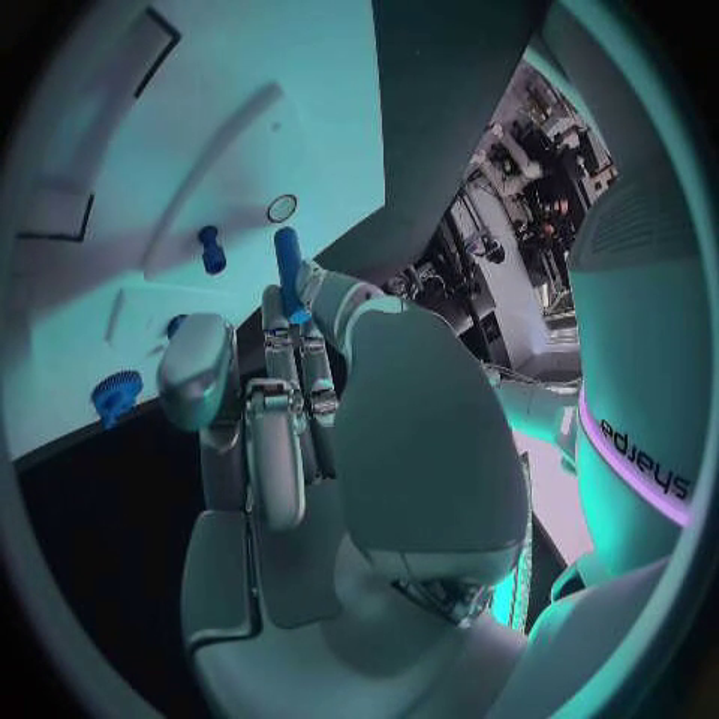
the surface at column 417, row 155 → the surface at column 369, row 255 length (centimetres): 18.4
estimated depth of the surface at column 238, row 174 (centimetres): 7.5
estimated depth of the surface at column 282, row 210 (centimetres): 11.9
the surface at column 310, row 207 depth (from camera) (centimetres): 13.8
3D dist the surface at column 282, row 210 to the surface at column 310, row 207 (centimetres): 2.8
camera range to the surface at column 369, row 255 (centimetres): 32.9
